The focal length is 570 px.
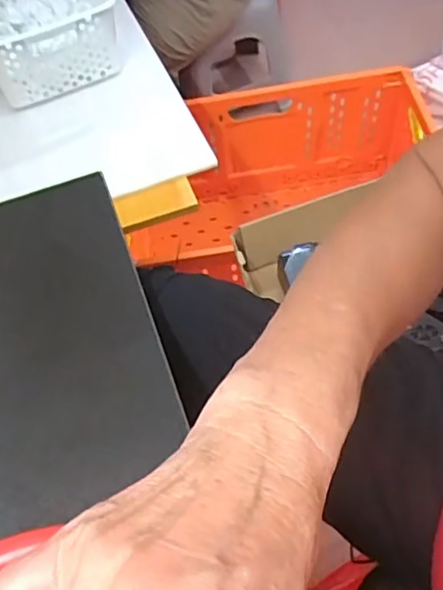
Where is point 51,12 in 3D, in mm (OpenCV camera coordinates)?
(-265, -439, 906)

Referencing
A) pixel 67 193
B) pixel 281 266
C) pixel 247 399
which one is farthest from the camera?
pixel 281 266

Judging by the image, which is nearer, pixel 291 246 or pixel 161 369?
pixel 161 369

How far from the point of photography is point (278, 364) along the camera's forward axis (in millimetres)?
224

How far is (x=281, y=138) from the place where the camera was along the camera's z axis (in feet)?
4.27

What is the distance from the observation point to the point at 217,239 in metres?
1.38

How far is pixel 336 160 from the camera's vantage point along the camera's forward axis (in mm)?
1372

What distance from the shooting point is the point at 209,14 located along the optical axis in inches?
48.66

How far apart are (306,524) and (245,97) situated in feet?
3.72

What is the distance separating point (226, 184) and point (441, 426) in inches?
40.85

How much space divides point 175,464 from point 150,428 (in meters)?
0.12

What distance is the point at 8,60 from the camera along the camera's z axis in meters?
0.79

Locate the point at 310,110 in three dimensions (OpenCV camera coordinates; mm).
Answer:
(191, -394, 1243)

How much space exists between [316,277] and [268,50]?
143.6 cm

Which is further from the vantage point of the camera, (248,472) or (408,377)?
(408,377)

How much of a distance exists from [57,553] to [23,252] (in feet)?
0.86

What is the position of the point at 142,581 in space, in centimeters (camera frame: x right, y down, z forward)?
(-2.1, 7.7, 15.0)

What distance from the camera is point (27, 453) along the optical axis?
1.024 feet

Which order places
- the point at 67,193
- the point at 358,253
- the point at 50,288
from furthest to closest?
1. the point at 67,193
2. the point at 50,288
3. the point at 358,253

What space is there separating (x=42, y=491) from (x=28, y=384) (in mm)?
70

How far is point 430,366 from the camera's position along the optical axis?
0.44 m

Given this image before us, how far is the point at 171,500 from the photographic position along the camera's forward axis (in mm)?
180

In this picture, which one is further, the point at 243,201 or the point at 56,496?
the point at 243,201
